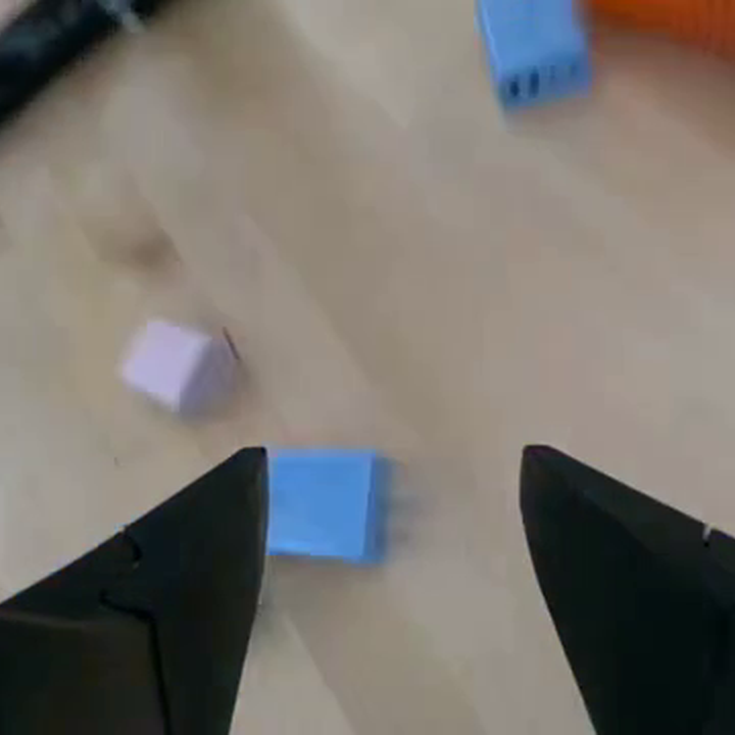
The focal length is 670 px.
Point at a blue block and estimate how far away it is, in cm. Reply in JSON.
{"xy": [323, 505], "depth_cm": 28.2}
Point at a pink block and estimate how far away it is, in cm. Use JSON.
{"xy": [176, 364], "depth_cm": 33.3}
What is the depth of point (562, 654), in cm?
25.5
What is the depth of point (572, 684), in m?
0.250
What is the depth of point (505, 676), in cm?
25.9
